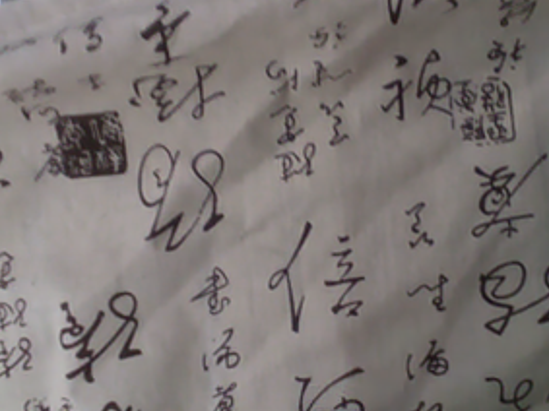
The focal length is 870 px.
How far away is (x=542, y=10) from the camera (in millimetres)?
379

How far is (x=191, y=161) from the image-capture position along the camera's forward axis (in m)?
0.401

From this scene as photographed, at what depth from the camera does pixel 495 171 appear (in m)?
0.393

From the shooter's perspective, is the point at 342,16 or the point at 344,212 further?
the point at 344,212

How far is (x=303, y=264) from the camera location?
15.80 inches

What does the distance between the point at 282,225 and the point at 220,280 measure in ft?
0.124

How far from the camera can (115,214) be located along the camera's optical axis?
1.330 ft

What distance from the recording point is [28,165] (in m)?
0.411

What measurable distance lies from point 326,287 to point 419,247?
0.153 feet

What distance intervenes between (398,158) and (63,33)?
0.507 feet

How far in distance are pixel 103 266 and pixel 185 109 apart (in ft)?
0.265

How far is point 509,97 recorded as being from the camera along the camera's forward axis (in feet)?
1.295

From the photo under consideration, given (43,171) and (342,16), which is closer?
(342,16)

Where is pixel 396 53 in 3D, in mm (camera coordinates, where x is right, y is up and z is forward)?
(54, 67, 387)

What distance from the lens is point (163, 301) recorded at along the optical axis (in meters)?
0.403

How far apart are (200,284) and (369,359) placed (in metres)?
0.085

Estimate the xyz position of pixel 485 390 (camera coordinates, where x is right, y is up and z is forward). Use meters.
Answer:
(0.096, -0.084, 0.394)

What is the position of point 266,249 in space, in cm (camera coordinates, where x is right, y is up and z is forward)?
(-0.4, -2.0, 40.2)

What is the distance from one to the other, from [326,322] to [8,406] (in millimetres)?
151

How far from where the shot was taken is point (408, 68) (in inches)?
15.41
